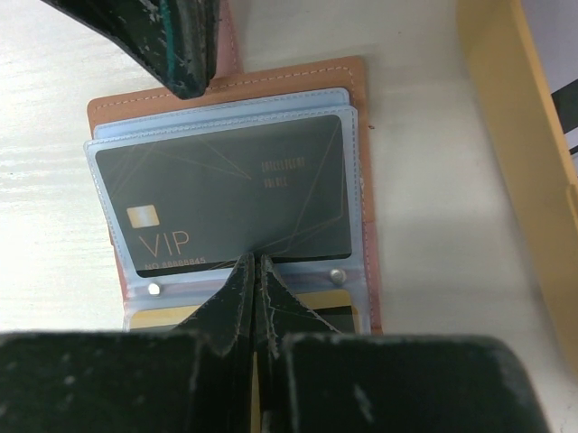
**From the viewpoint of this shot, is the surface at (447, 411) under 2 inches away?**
Yes.

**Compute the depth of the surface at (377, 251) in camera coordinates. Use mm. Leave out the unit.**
149

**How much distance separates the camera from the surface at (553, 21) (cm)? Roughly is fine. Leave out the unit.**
12

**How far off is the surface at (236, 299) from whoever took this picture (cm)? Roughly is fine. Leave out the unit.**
10

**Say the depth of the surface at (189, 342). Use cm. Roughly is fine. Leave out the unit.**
3

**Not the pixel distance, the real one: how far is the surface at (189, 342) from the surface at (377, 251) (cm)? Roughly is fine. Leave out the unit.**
12

